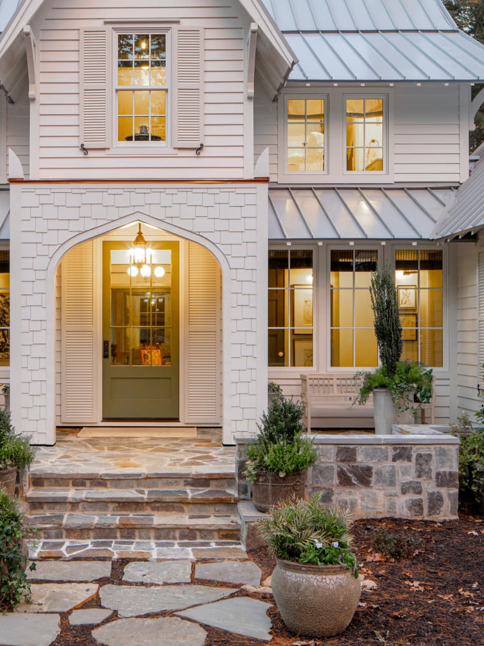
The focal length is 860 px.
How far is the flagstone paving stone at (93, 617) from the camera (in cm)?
597.7
